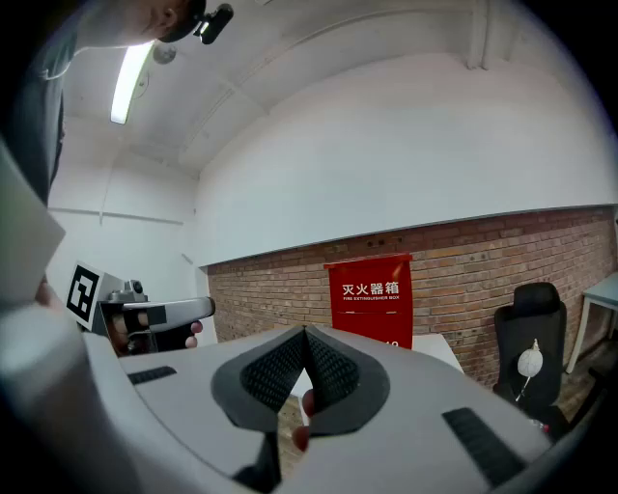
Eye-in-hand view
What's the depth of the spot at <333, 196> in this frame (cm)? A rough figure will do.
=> approx. 95 centimetres
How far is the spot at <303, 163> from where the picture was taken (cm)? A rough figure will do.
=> approx. 108 centimetres
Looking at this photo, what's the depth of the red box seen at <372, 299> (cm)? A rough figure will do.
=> approx. 54 centimetres
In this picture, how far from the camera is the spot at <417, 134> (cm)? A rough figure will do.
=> approx. 68 centimetres
